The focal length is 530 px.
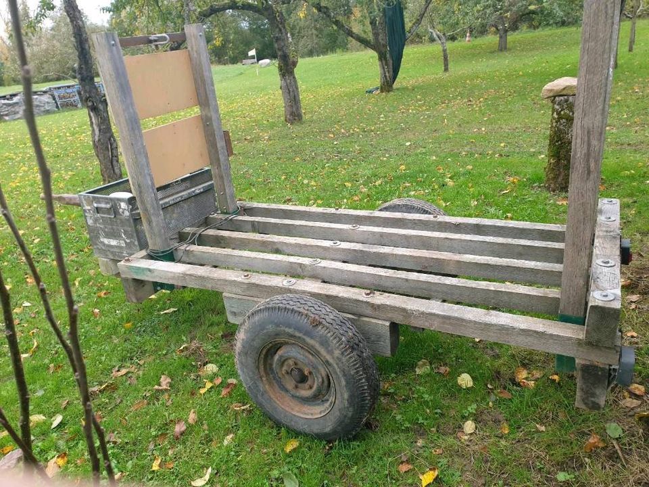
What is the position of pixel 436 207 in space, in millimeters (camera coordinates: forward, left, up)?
(4336, -923, 293)

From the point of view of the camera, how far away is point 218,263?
3701 mm

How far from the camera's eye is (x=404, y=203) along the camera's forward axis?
433 cm

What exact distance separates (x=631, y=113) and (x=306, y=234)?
8.38 meters

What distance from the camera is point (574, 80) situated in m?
5.77

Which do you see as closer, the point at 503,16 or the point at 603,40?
the point at 603,40

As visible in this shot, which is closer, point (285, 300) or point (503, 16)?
point (285, 300)

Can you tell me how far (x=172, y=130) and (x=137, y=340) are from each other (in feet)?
5.68

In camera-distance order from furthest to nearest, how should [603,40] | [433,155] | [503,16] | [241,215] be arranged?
[503,16], [433,155], [241,215], [603,40]

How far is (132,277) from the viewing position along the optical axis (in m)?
3.71

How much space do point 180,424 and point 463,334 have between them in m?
1.88

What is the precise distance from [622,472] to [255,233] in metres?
2.90

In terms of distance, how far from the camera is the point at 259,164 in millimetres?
9656

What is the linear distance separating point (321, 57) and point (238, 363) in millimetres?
36203

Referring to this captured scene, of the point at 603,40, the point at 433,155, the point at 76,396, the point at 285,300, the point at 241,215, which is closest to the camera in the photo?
the point at 603,40

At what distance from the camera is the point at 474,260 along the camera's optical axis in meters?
3.17

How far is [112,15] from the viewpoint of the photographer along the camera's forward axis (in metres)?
12.6

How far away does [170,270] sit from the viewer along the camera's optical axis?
3477 mm

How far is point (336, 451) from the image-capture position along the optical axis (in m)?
2.91

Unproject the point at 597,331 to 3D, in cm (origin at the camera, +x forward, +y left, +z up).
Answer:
(226, -117, -38)

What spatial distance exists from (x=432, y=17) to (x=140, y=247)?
68.2 feet

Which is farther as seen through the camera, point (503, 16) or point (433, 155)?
point (503, 16)

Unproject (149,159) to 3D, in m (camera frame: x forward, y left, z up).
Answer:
(3.79, 1.26, 0.60)
